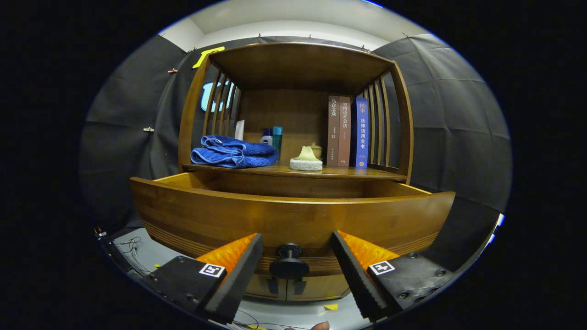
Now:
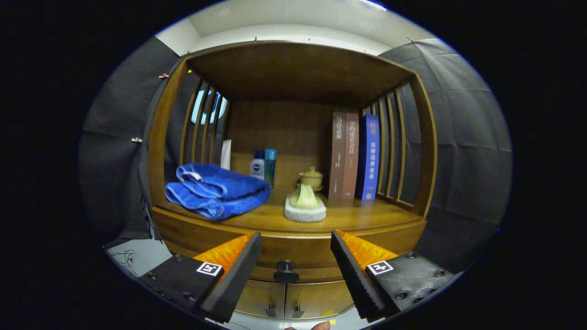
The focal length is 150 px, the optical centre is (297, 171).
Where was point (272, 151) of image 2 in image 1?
[279, 128]
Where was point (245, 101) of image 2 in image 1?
[255, 89]
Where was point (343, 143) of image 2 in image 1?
[337, 119]
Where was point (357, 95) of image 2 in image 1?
[350, 82]
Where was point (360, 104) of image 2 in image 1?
[354, 91]
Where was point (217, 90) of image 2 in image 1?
[232, 80]
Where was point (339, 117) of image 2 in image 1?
[334, 99]
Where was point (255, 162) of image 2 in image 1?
[264, 138]
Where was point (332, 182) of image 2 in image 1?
[329, 150]
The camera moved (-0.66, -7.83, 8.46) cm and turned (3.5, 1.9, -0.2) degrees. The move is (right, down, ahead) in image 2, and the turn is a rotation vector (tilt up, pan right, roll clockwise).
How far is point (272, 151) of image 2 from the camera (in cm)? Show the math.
Same point in image 1: (279, 128)
Lens distortion: too large to triangulate
Depth by eye ≈ 45.6 cm
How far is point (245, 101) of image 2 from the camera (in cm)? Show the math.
Same point in image 1: (255, 89)
Lens distortion: too large to triangulate
Depth by eye ≈ 51.8 cm
